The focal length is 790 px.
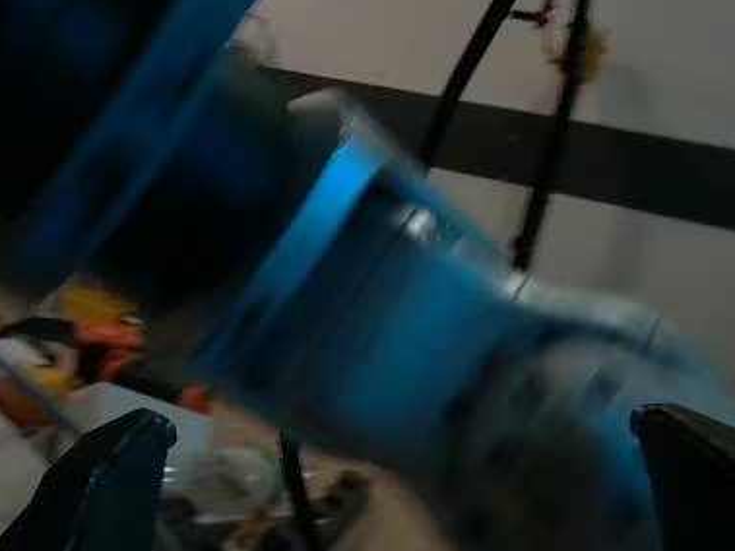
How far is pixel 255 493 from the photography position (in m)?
0.589

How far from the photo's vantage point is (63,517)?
7.3 centimetres

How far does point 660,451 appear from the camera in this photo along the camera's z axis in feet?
0.337

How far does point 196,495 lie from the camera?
1.820 ft

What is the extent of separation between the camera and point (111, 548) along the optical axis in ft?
0.269

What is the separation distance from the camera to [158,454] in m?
0.098

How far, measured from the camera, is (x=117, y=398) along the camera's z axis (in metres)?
0.591

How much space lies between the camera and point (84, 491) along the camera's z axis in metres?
0.077
